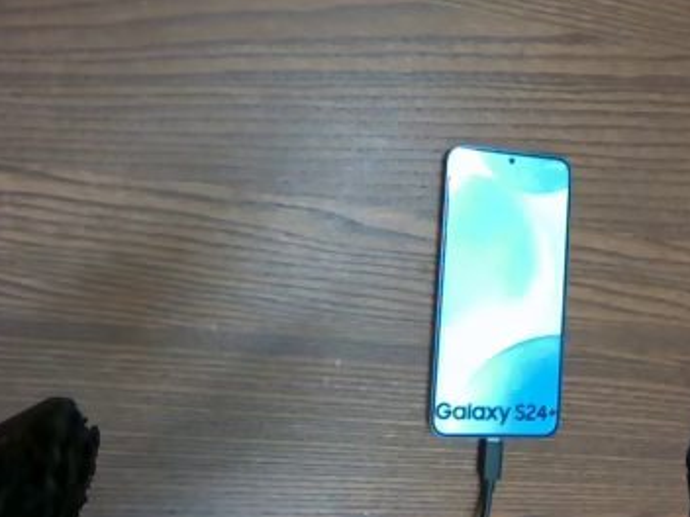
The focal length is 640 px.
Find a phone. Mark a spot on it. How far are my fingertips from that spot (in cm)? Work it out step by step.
Where the fingertips would meet: pixel (393, 436), depth ≈ 9.5 cm
Phone: pixel (496, 388), depth ≈ 34.7 cm
Ahead = object depth - fingertip depth = 34.7 - 9.5 = 25.2 cm
Right of the fingertips ≈ 5.4 cm
Down from the fingertips ≈ 6.3 cm
Total distance = √(ahead² + right² + down²) = √(25.2² + 5.4² + 6.3²) = 26.5 cm
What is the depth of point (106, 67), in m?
0.316
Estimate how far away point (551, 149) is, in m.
0.375
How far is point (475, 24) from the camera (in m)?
0.368
